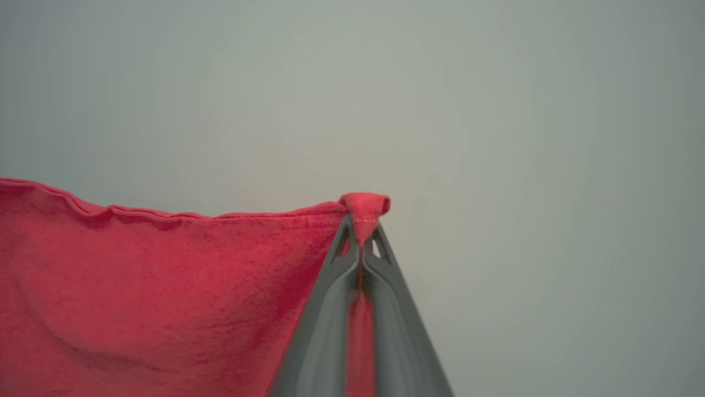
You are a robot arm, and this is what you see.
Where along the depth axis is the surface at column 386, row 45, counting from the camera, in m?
0.356 metres
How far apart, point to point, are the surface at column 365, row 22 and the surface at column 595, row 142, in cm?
32.7 centimetres
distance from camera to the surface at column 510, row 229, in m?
0.344 metres
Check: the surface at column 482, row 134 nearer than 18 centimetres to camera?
No
